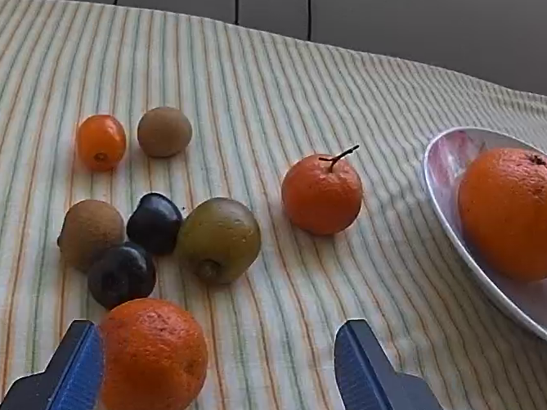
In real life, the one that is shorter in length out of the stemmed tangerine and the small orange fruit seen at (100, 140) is the small orange fruit.
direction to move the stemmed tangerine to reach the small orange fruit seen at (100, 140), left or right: left
